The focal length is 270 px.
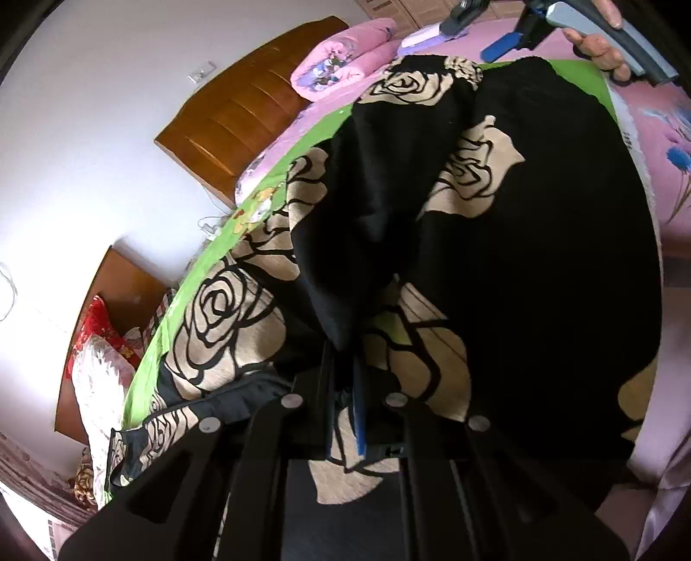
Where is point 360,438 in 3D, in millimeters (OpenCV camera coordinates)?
(5, 45, 70)

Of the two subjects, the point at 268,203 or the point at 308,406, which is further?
the point at 268,203

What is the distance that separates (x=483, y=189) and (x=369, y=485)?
0.527 feet

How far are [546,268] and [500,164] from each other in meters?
0.079

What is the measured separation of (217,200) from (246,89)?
29.03 inches

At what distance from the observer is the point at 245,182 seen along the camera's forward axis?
3.673ft

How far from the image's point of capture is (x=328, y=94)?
4.119 ft

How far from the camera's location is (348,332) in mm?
119

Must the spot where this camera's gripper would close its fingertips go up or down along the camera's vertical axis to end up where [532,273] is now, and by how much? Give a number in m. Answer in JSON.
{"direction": "up", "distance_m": 0.040}

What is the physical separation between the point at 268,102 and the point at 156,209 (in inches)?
36.44

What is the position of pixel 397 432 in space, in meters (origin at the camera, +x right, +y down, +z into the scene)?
(0.016, 0.044, 0.070)

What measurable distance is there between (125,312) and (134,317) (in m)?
0.068

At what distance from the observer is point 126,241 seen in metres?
1.135

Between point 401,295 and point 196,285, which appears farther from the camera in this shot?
point 196,285

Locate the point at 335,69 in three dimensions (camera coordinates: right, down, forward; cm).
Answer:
(-4.7, -114.2, 106.6)

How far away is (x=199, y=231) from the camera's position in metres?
1.419

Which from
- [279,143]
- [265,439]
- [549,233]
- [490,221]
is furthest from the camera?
[279,143]

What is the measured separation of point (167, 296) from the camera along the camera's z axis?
1.257 m

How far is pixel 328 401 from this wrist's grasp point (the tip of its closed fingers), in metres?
0.047

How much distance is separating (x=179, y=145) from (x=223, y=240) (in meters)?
1.233

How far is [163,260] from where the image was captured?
1310 mm

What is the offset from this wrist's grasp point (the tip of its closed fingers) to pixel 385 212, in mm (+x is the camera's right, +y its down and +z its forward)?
(23, -74, 11)

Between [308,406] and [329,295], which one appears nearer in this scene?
[308,406]

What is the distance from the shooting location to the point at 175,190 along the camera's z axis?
126.0cm

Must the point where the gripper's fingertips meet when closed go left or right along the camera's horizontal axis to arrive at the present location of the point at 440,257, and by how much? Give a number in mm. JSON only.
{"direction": "right", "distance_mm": 46}

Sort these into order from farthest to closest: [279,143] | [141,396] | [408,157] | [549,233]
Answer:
[279,143]
[141,396]
[408,157]
[549,233]

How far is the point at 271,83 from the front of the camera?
1.289m
